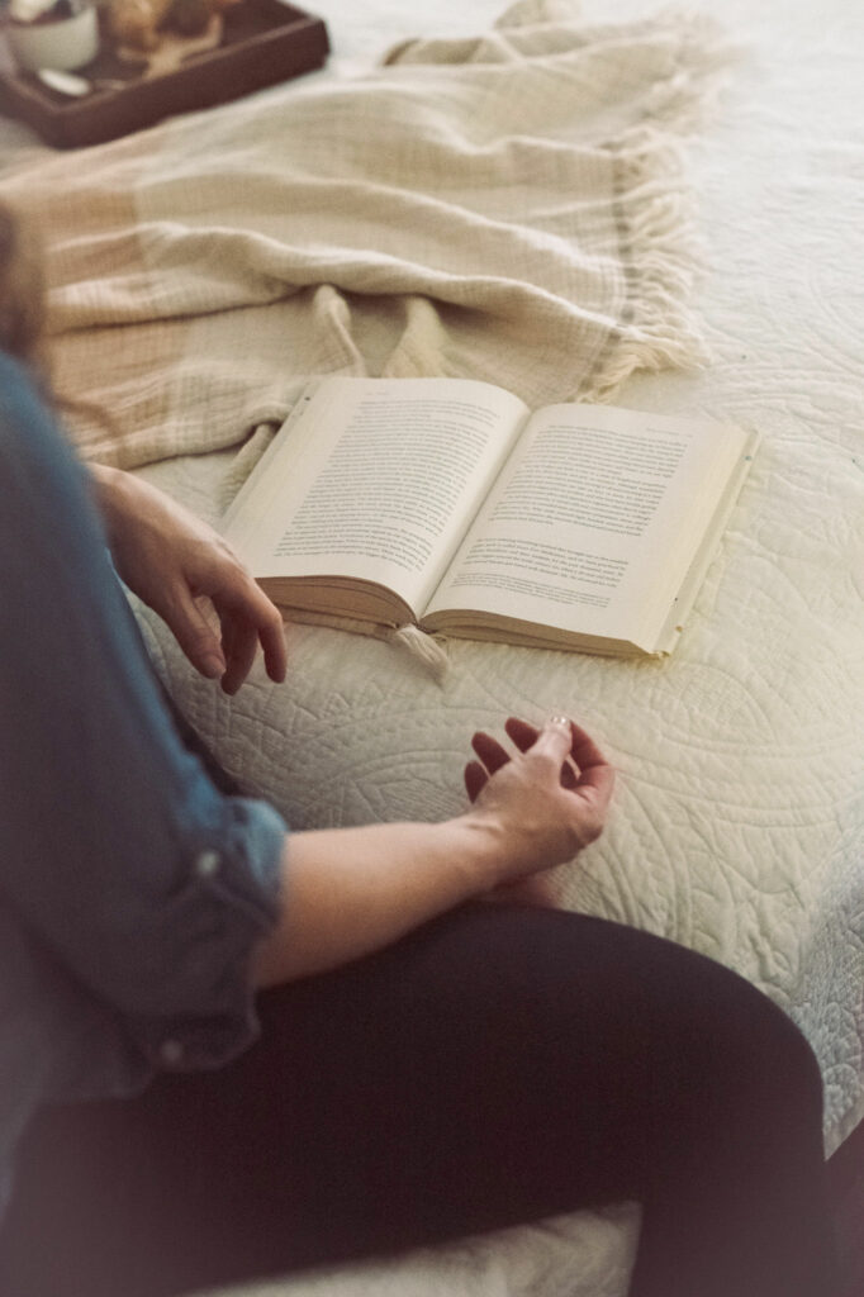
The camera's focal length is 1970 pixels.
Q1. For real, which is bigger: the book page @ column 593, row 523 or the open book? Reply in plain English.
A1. the open book

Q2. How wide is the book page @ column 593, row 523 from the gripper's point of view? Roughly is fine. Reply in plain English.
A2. 136 millimeters, roughly.

